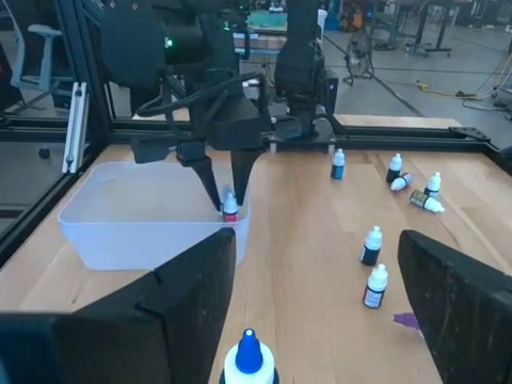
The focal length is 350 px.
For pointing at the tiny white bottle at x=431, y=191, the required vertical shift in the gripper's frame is down.
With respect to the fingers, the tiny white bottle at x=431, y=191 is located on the right.
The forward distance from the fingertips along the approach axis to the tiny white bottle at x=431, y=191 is 36.8 centimetres.
